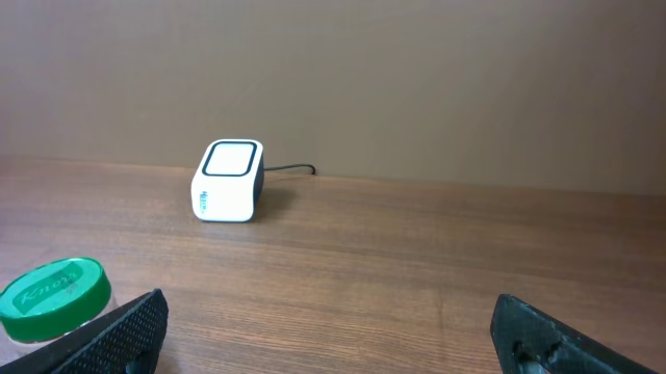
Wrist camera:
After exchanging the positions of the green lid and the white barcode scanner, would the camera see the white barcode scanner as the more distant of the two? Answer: no
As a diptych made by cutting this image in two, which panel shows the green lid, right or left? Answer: left
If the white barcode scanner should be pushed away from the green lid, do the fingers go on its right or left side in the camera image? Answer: left
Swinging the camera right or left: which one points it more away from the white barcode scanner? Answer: right
